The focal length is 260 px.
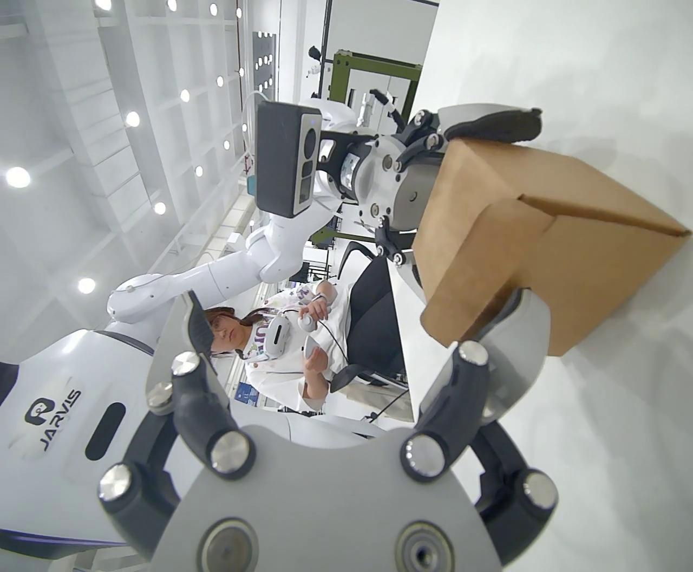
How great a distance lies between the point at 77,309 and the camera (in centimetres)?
368.3

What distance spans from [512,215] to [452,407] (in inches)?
2.76

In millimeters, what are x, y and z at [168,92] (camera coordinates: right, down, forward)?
(-3087, -3175, 4321)

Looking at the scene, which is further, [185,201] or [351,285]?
[185,201]

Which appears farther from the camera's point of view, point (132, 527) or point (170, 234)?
point (170, 234)

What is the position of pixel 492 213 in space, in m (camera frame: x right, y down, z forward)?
(0.056, -0.022, 0.094)

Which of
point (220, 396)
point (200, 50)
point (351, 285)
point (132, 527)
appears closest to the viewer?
point (132, 527)

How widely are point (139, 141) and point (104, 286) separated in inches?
100.45

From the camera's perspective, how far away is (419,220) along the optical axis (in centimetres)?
20.8

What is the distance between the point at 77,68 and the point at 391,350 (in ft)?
17.511

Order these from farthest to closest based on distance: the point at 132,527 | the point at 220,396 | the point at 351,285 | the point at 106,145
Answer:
the point at 106,145, the point at 351,285, the point at 220,396, the point at 132,527

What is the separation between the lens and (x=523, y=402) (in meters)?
0.168

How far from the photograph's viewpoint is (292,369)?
3.081ft

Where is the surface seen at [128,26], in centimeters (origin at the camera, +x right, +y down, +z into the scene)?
(-312.9, -357.9, 330.4)

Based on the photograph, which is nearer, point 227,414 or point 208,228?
point 227,414

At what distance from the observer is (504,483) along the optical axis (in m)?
0.066

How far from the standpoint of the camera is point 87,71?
3191 mm

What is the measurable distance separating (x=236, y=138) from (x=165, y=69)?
2.375m

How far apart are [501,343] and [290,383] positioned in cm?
96.3

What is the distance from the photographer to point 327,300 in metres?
1.020

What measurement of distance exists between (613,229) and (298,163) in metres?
0.164

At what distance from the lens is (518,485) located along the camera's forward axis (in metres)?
0.060

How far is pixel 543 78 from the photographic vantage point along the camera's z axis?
0.559 ft
